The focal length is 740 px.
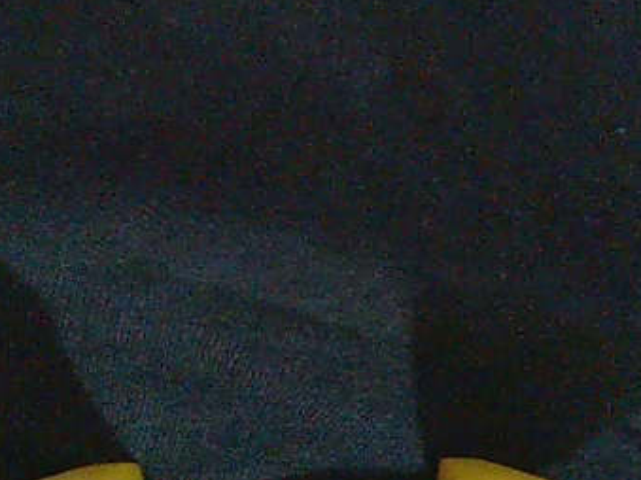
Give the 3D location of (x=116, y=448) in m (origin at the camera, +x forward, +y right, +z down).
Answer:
(0.090, -0.025, 0.026)

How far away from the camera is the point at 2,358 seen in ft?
0.285

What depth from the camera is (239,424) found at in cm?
9.2

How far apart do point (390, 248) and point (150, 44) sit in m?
0.037

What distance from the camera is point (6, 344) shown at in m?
0.087

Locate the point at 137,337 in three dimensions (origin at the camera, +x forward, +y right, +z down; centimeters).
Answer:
(8.8, -2.2, 1.2)

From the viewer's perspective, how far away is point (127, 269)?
8.7 centimetres

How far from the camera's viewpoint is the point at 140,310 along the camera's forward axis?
8.8cm

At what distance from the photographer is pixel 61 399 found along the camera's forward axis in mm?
88

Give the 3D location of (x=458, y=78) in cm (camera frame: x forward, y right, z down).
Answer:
(8.8, 1.6, -1.9)

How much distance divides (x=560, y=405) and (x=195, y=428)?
0.046 meters

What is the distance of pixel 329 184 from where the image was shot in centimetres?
8.8

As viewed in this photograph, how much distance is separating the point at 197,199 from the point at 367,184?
0.066 feet

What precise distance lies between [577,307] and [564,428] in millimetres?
16

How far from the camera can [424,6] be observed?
0.086 m

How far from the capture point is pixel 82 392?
0.290ft

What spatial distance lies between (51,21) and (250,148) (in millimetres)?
26
